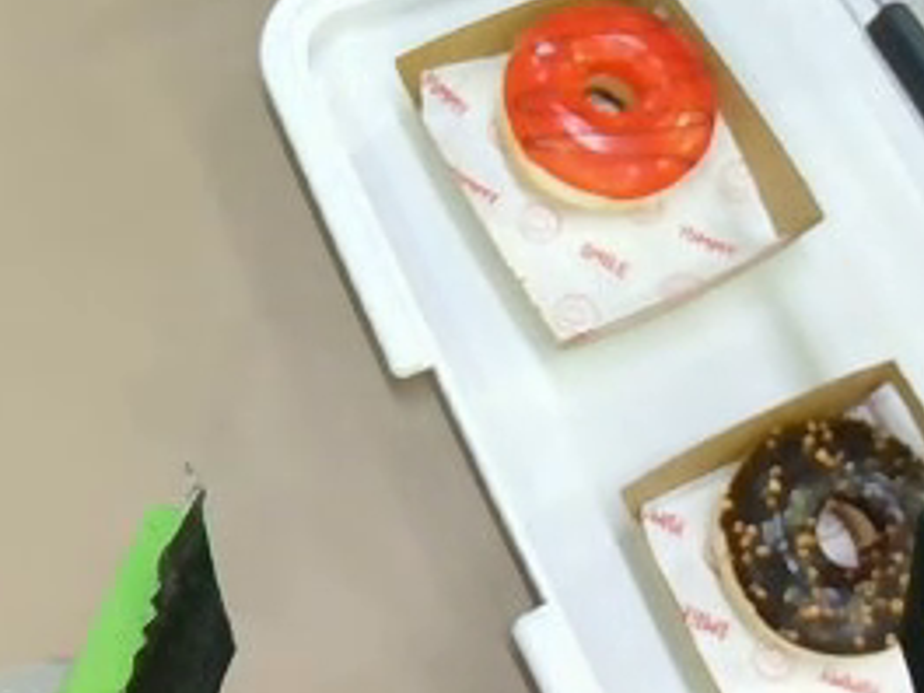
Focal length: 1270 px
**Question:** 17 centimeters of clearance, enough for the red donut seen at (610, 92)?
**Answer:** yes

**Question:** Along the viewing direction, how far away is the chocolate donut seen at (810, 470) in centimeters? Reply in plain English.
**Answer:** The range from the camera to the chocolate donut seen at (810, 470) is 45.6 centimeters.

